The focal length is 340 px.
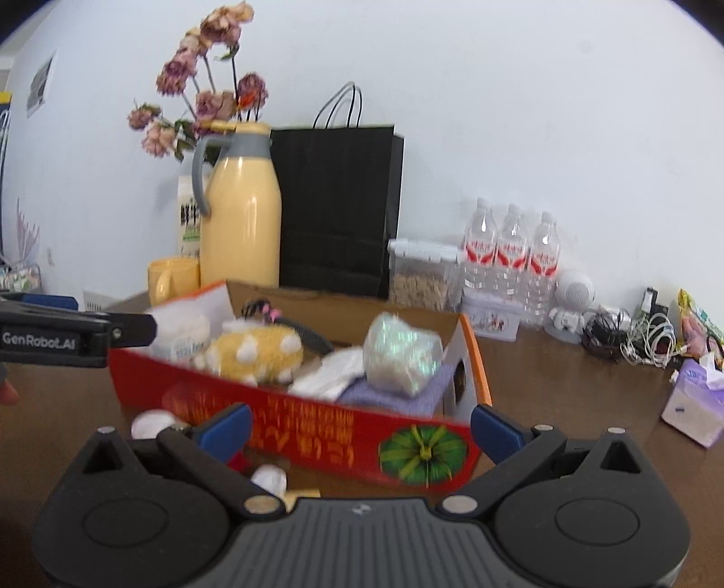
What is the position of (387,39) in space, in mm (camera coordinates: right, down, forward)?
(52, -599, 511)

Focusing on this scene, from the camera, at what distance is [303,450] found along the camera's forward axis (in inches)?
8.90

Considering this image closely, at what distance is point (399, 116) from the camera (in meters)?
0.572

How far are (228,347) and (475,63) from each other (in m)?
0.671

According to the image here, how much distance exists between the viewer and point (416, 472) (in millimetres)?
215

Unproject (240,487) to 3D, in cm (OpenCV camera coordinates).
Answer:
(-2.5, 3.3, 6.1)

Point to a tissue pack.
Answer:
[693,407]

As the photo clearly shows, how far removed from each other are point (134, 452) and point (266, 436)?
0.163 meters

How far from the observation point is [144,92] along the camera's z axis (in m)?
0.686

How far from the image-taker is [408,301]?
55.5 cm

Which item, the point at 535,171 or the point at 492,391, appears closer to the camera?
the point at 492,391

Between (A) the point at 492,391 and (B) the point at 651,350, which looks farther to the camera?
(B) the point at 651,350

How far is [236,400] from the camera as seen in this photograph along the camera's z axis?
8.65 inches

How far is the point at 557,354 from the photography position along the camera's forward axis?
1.606ft

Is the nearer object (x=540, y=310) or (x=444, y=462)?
(x=444, y=462)

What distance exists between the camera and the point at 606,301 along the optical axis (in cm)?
56.9

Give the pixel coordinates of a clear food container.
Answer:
[421,276]

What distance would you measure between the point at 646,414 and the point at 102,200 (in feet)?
4.924

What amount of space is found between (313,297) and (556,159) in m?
0.530
